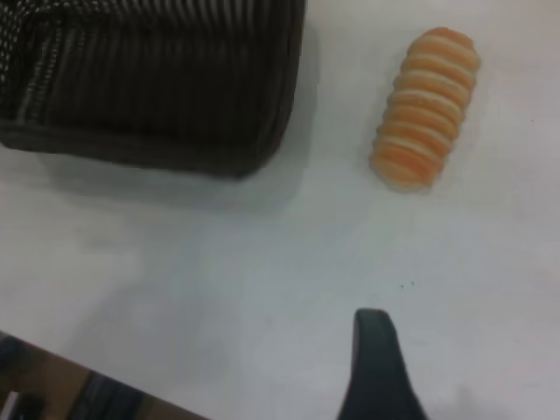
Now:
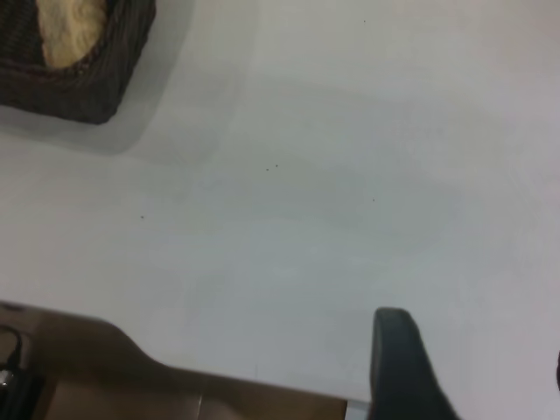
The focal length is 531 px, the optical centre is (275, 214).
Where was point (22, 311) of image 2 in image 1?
[146, 396]
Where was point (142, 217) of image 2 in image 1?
[266, 319]
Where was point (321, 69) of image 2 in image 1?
[475, 174]
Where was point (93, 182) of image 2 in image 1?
[223, 274]
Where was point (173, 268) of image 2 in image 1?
[292, 381]
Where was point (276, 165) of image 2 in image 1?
[412, 282]
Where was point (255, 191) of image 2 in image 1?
[385, 308]
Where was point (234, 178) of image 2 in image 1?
[365, 290]
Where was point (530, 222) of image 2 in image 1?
out of view
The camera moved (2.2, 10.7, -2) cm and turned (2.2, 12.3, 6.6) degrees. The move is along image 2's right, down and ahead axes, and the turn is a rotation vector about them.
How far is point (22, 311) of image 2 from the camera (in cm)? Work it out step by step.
Same point in image 1: (146, 396)
Lens distortion: small
With the camera's turn undone = (146, 396) rotated by (-2.2, -12.3, -6.6) degrees = (40, 456)
Shift in y = 456 - 311 = 145 px
Pixels from centre = 456 - 214 = 242 px
Depth = (focal length * move down - pixels from centre * move ahead) / shift = (531 * 10.7 - 242 * (-2)) / 145 = (5681.7 - (-484)) / 145 = 6165.7 / 145 = 42.5 cm
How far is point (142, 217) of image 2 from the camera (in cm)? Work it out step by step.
Same point in image 1: (266, 319)
Lens distortion: small
With the camera's turn undone = (266, 319) rotated by (-2.2, -12.3, -6.6) degrees = (163, 350)
Shift in y = 350 - 217 = 133 px
Pixels from centre = 350 - 214 = 136 px
Depth = (focal length * move down - pixels from centre * move ahead) / shift = (531 * 10.7 - 136 * (-2)) / 133 = (5681.7 - (-272)) / 133 = 5953.7 / 133 = 44.8 cm
